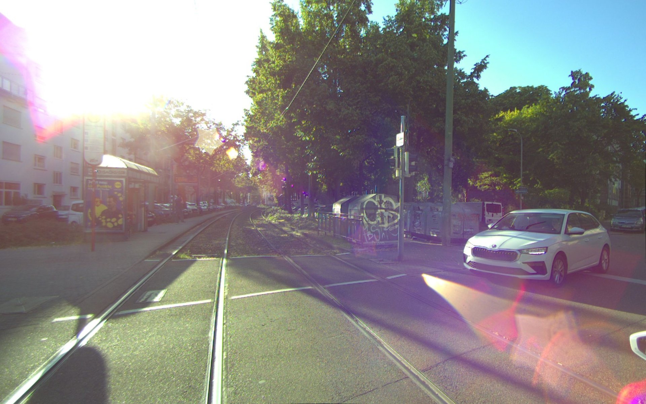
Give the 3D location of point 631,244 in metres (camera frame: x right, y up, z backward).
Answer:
(10.37, -1.32, -11.21)

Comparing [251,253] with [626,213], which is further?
[626,213]

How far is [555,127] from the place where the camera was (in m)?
32.7

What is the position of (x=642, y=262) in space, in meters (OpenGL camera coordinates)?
(7.72, -1.34, -8.06)

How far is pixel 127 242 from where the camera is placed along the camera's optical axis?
10.2m

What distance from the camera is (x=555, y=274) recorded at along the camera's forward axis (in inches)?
251

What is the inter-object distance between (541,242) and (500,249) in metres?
0.73

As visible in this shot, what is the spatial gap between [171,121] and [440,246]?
2939 centimetres

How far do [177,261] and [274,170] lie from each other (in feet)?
158

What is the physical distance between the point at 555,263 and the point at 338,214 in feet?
25.6

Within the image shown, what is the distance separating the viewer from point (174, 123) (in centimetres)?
3185

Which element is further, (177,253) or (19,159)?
(19,159)

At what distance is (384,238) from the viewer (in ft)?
39.0

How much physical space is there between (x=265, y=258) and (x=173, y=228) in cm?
863

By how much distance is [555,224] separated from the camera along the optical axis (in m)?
6.79

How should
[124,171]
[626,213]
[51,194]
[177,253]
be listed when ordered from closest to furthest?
[177,253] → [124,171] → [626,213] → [51,194]

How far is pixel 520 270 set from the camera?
22.7 ft

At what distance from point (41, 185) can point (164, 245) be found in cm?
3403

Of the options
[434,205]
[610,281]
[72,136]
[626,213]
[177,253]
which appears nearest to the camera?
[610,281]

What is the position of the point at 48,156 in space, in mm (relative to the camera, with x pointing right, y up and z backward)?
(-29417, 4870, -35227)

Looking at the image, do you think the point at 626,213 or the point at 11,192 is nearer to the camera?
the point at 626,213

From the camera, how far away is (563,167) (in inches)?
1309

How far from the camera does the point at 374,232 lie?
11.7 meters
